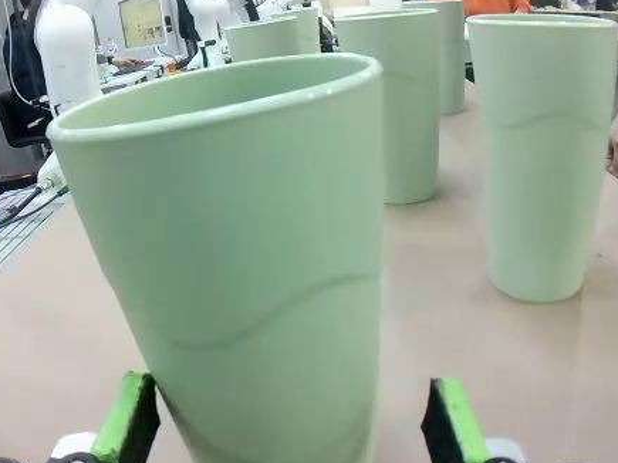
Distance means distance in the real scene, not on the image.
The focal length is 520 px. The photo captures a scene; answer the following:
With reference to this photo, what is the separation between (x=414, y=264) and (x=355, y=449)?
188mm

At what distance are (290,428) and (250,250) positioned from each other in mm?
54

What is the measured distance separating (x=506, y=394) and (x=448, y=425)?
111 mm

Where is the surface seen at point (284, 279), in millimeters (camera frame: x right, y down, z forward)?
(-4, 9, 98)

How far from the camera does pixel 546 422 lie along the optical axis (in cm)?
18.6

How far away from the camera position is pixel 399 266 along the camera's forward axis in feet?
1.059

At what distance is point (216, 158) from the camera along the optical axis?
3.24 inches

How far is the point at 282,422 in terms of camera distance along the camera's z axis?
12.0 centimetres

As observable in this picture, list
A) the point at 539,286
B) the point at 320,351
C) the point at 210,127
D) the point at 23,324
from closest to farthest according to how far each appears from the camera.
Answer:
the point at 210,127 < the point at 320,351 < the point at 539,286 < the point at 23,324

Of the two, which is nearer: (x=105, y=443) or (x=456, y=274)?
(x=105, y=443)

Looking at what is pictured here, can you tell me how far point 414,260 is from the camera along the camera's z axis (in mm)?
322

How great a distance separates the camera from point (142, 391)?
0.394 ft

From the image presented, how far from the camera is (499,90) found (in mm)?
239

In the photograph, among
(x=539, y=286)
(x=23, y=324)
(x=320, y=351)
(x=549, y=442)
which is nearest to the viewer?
(x=320, y=351)

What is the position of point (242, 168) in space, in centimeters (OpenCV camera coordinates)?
(-1.1, -1.0, 8.4)

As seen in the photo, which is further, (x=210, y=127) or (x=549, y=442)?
(x=549, y=442)

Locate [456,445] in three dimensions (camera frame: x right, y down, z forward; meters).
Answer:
(0.033, 0.046, 0.104)

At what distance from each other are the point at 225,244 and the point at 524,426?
0.523 feet

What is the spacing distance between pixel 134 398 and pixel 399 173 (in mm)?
314

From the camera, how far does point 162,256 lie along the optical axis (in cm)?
9.4

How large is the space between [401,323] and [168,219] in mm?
204

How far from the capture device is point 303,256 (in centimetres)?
9.8
